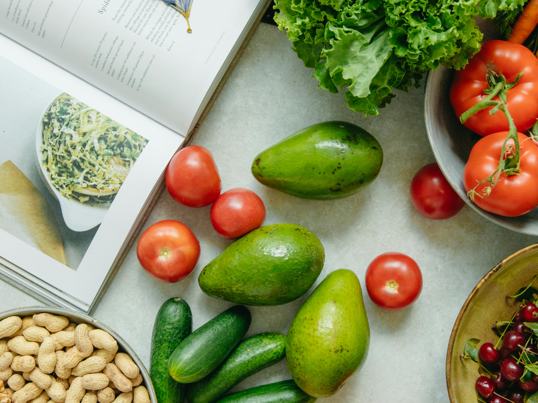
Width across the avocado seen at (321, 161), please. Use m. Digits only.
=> 0.068
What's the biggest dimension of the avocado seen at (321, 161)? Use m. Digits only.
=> 0.119
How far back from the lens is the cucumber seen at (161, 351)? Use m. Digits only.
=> 0.553
